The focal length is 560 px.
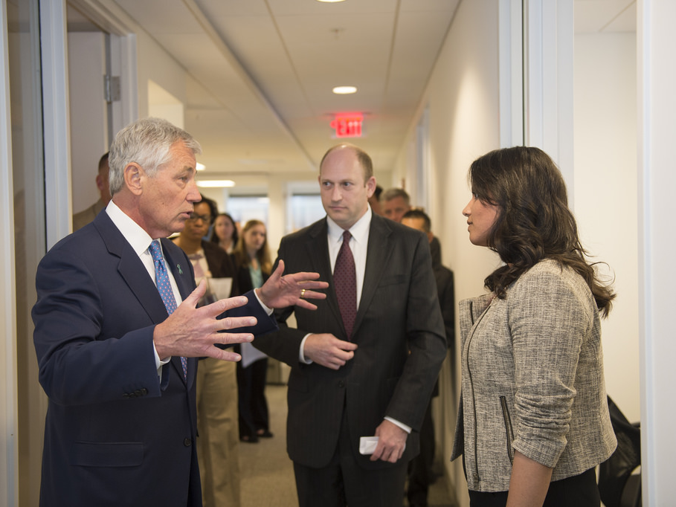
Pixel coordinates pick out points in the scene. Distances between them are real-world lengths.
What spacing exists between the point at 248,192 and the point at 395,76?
10.7m

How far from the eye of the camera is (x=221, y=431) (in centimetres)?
326

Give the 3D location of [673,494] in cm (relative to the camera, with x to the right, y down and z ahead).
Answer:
(73, 53, 124)

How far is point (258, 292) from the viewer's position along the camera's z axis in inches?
78.1

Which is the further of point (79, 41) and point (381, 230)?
point (79, 41)

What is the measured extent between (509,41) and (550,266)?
129 centimetres

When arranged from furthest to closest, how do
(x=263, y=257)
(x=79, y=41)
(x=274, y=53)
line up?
(x=263, y=257) → (x=274, y=53) → (x=79, y=41)

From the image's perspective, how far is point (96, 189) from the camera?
321 cm

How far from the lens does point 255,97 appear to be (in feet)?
17.8

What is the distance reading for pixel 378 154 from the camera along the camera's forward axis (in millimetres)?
10611

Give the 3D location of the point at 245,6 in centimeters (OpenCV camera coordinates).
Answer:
(-54, -146, 333)

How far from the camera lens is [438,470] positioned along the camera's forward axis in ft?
14.1

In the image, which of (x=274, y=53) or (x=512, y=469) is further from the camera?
(x=274, y=53)

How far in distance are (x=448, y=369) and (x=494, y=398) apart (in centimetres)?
266

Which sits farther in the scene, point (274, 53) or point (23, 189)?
point (274, 53)

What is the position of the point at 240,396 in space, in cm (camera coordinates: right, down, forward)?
(-87, 128, 506)

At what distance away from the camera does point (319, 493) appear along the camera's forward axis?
6.95 feet

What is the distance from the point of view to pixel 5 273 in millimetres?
1830

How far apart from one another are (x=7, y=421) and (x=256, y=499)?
2.24 metres

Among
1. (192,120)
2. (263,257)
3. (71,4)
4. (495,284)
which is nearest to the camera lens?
(495,284)

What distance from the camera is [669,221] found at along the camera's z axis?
1.22 m

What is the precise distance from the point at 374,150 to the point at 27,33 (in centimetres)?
830

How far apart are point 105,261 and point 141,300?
0.47 ft
